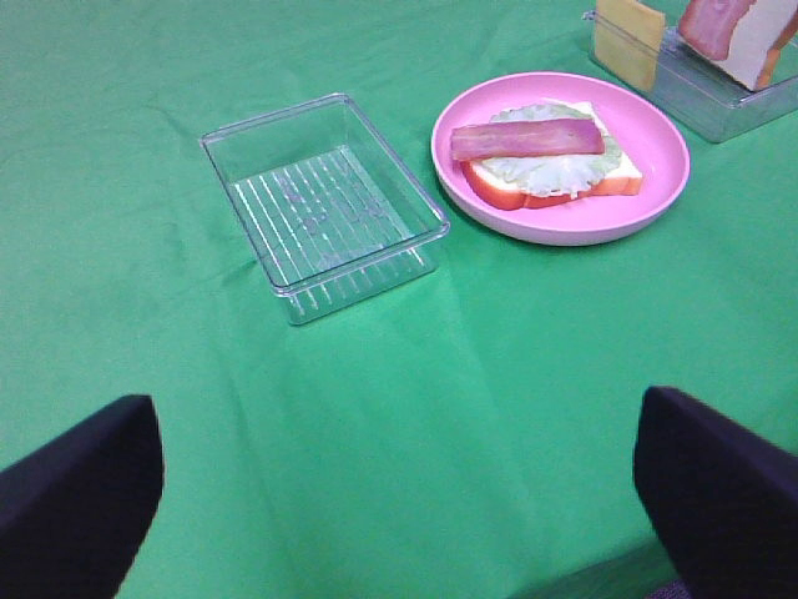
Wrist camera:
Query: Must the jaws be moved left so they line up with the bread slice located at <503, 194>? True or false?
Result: false
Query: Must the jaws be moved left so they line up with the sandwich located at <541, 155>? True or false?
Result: false
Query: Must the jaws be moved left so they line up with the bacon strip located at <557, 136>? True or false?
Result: false
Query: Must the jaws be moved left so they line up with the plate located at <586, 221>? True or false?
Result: false
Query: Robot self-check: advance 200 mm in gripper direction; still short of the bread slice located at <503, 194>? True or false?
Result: true
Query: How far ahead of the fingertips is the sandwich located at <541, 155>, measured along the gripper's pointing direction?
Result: 408 mm ahead.
